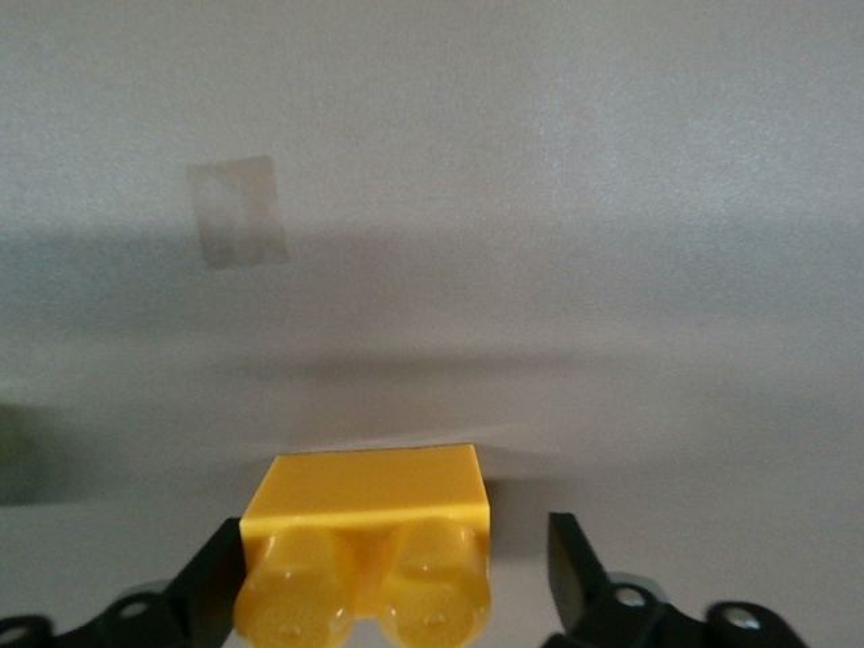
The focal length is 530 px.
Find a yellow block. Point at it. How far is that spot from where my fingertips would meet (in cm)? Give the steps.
Where the fingertips would meet: at (403, 527), depth ≈ 16.4 cm
Yellow block: at (370, 532), depth ≈ 13.1 cm
Ahead = object depth − fingertip depth = 13.1 − 16.4 = -3.3 cm
Right of the fingertips ≈ -0.6 cm
Down from the fingertips ≈ -1.2 cm
Straight-line distance = √(ahead² + right² + down²) = √((-3.3)² + (-0.6)² + (-1.2)²) = 3.6 cm
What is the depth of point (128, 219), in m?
0.14
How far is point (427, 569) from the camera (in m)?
0.12
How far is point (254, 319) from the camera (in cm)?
15.3
